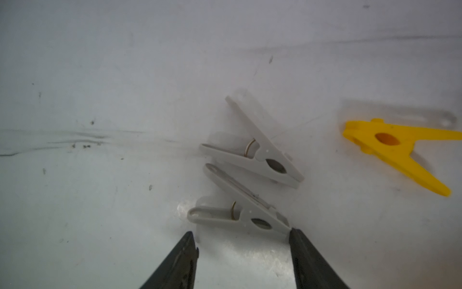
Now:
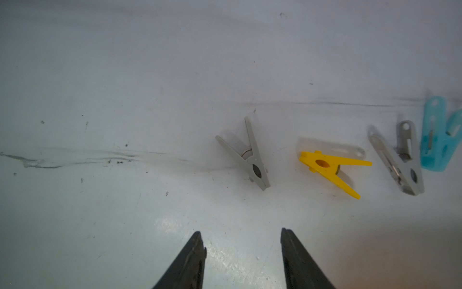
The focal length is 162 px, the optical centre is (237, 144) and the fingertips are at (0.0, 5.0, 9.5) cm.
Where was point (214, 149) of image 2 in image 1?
[213, 124]
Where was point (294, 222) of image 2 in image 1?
[332, 228]
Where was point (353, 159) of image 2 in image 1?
[440, 130]
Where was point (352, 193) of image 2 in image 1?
[435, 186]
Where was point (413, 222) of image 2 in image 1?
out of view
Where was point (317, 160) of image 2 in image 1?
[379, 134]
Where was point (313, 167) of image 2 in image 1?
[370, 145]
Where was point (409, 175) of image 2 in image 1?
out of view
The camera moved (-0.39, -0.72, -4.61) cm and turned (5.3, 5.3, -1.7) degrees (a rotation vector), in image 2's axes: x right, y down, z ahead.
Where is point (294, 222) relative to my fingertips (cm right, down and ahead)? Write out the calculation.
In image 1: (332, 228)
Lens distortion: small
With the camera's turn undone = (332, 228) rotated by (-5.3, -5.3, 1.7) degrees = (315, 246)
Parallax in y = 246 - 222 = 24 px
Pixels from centre = 246 - 144 = 102 px
Depth = (focal length × move down - pixels from centre × move ahead) / parallax = (162 × (-0.72) - 102 × (-4.61)) / 24 = (-116.64 - (-470.22)) / 24 = 353.58 / 24 = 14.7 cm
Right of the camera ≈ 5.1 cm
Down from the camera ≈ 6.6 cm
Offset = (right, down, depth) - fingertips = (5.1, 6.6, 14.7) - (0.0, 5.0, 9.5) = (5.1, 1.6, 5.2) cm
If I closed now, would that point be between the fingertips? no
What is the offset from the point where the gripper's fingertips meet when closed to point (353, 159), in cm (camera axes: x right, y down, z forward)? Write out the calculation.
In image 1: (440, 130)
Lens distortion: small
With the camera's turn undone = (440, 130) rotated by (-5.3, -5.3, 1.7) degrees = (405, 151)
Parallax in x = 405 - 353 = 52 px
Pixels from centre = 405 - 237 = 168 px
Depth = (focal length × move right - pixels from centre × move ahead) / parallax = (162 × (-0.39) - 168 × (-4.61)) / 52 = (-63.18 - (-774.48)) / 52 = 711.3 / 52 = 13.7 cm
Right of the camera ≈ 9.8 cm
Down from the camera ≈ 1.1 cm
Offset = (right, down, depth) - fingertips = (9.8, 1.1, 13.7) - (0.0, 5.0, 9.5) = (9.8, -3.9, 4.2) cm
If I closed now, would that point be between the fingertips? no
